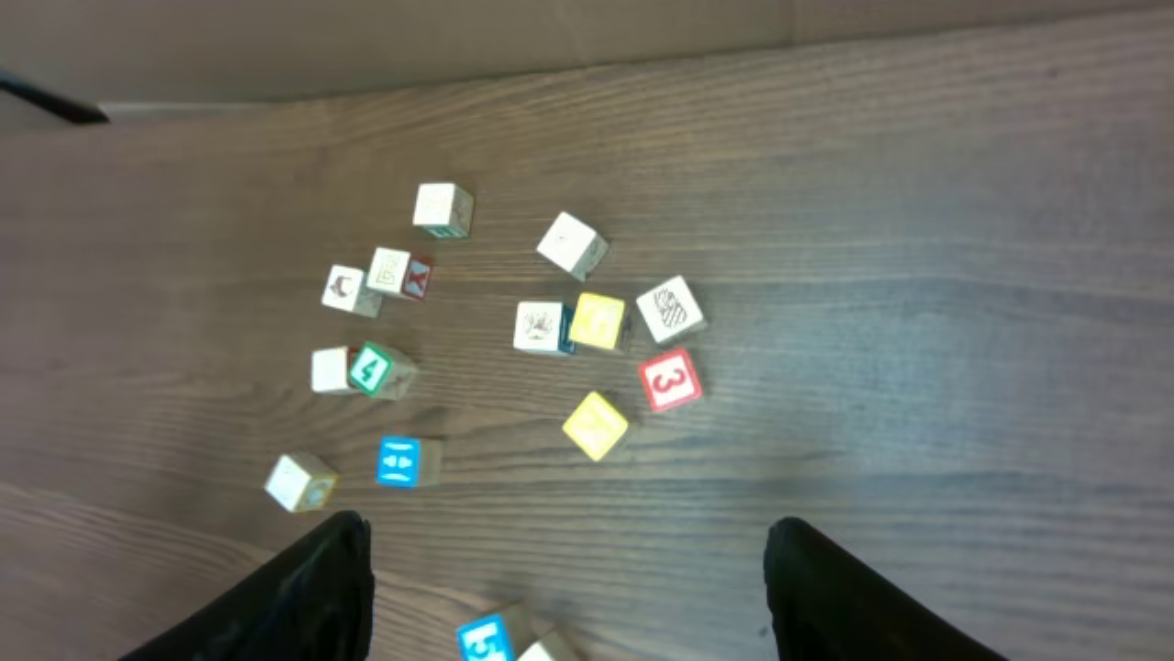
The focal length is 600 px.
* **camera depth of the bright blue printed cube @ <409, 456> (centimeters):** 38.9
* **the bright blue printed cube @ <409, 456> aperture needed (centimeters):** 3.9
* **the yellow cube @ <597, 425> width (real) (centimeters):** 2.9
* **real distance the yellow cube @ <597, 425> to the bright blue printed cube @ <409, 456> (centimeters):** 13.0
